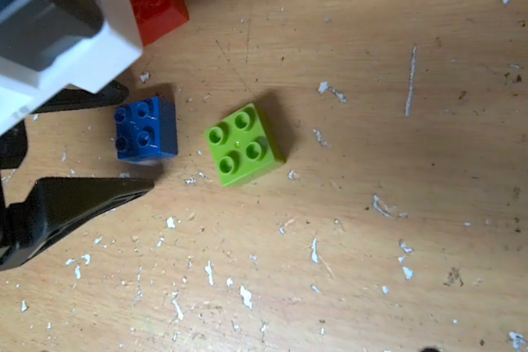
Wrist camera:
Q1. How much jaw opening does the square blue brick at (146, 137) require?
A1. 3.7 centimeters

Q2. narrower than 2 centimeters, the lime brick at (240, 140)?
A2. no

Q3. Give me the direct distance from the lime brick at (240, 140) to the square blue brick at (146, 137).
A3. 5.9 centimeters

